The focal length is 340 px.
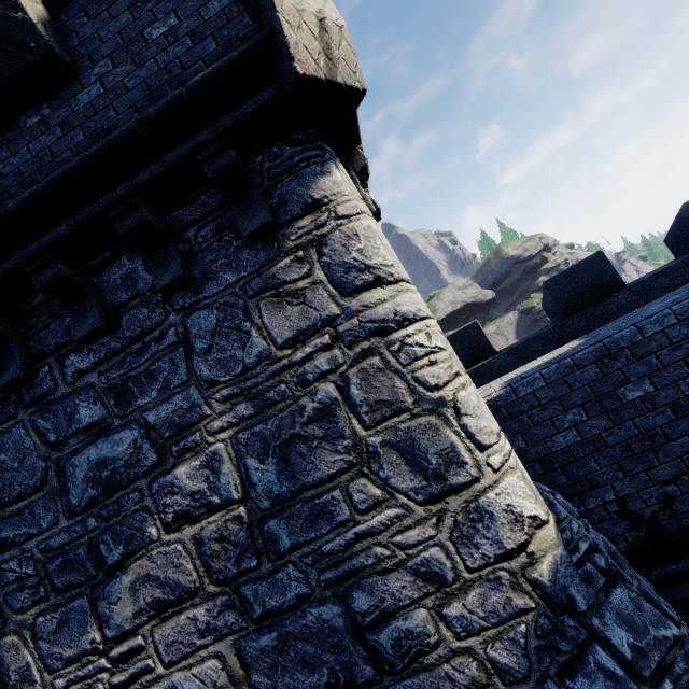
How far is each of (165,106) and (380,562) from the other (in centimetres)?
444

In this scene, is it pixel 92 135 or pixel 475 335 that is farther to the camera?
pixel 475 335

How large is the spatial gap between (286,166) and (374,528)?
351 cm

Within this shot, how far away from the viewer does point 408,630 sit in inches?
115

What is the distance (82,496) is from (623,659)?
488cm

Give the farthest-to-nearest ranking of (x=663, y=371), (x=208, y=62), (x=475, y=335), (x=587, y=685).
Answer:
(x=475, y=335) → (x=663, y=371) → (x=208, y=62) → (x=587, y=685)

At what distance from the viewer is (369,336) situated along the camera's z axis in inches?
125

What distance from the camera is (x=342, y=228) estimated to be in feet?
10.8

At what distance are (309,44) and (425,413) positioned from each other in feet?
11.2

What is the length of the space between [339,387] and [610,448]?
3378mm

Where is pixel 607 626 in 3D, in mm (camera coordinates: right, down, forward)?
(2038, 2180, 2668)

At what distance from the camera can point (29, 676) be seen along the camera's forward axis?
11.2ft

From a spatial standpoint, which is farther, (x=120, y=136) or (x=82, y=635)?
(x=82, y=635)

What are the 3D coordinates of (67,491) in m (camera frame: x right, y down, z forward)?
(-2.81, 1.49, 3.50)

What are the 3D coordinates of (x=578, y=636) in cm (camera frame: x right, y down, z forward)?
(183, 229, 269)

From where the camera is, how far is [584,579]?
2885 mm

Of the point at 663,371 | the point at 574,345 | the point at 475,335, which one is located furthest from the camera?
the point at 475,335

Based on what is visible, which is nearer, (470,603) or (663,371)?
(470,603)

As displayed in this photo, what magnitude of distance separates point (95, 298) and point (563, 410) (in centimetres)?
539

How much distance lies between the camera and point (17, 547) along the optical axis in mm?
3531

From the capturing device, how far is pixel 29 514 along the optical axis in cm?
354

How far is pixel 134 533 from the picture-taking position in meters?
3.36

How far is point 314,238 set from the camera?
3322 millimetres
